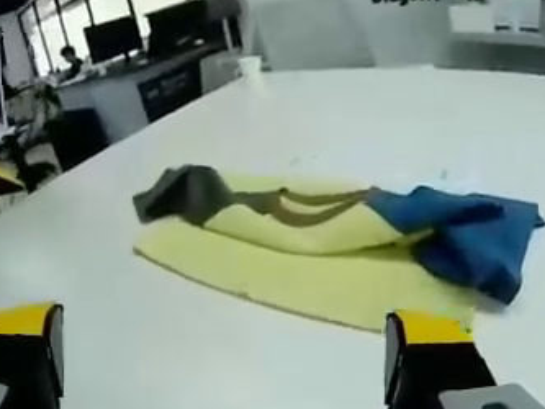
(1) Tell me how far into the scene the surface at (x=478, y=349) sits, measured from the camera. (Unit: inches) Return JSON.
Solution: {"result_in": 9}
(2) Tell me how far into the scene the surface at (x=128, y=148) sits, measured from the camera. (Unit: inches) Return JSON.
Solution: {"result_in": 28}
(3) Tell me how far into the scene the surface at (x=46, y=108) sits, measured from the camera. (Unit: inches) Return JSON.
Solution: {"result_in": 164}
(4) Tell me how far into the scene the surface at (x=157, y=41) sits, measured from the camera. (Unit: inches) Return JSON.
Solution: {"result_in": 99}
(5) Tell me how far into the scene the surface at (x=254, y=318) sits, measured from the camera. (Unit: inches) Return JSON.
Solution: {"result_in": 12}
